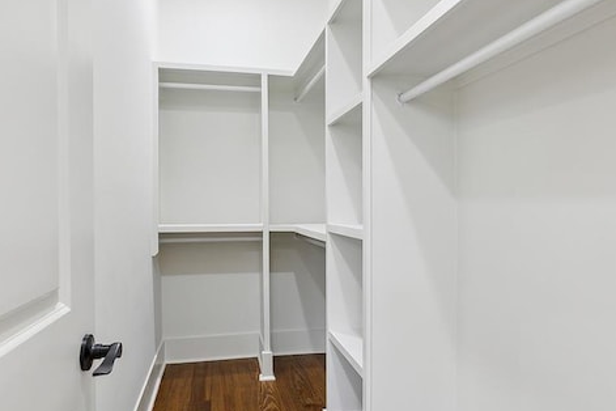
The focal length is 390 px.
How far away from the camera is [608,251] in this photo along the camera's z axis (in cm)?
85

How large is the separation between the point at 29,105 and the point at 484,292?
1.27 m

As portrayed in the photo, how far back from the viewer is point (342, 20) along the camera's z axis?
1.77 metres

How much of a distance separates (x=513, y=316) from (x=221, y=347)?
2244mm

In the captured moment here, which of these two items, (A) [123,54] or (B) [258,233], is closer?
(A) [123,54]

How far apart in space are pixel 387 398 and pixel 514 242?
0.70 metres

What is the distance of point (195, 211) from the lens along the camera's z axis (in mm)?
2818

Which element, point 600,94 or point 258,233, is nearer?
point 600,94

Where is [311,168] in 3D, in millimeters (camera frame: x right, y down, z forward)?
(31, -286, 2972)

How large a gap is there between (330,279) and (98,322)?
949 mm

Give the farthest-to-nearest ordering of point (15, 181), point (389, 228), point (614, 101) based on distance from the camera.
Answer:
point (389, 228)
point (614, 101)
point (15, 181)

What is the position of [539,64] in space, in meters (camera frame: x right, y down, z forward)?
(0.62, -0.38, 1.03)

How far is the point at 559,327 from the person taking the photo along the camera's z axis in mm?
978

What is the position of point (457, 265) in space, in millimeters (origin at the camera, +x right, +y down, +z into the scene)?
(539, 215, 1394)

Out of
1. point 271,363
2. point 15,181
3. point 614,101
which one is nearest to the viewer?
point 15,181

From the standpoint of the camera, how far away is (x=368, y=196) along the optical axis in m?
1.35

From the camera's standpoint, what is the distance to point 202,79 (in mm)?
2607

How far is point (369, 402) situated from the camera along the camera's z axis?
1.35 metres

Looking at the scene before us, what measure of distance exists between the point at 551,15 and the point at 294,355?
2.73 m

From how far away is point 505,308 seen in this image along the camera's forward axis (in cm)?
116

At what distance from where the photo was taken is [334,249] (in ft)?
5.81

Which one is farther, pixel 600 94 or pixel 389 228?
pixel 389 228

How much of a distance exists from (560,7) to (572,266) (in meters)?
0.60
